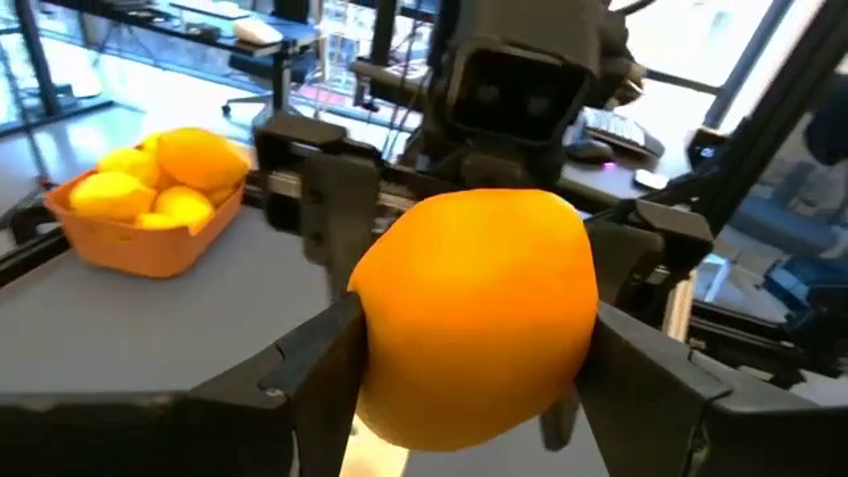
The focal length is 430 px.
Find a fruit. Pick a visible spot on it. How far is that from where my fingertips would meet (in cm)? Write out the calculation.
Where the fingertips would meet: at (467, 318), depth ≈ 11.0 cm
Fruit: at (472, 280), depth ≈ 8.1 cm
Ahead = object depth - fingertip depth = 8.1 - 11.0 = -2.9 cm
Right of the fingertips ≈ -0.2 cm
Down from the fingertips ≈ -1.2 cm
Distance = sqrt(ahead^2 + right^2 + down^2) = sqrt((-2.9)^2 + (-0.2)^2 + (-1.2)^2) = 3.1 cm
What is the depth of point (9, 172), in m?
1.990
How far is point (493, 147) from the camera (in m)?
0.170
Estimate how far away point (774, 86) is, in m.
0.451
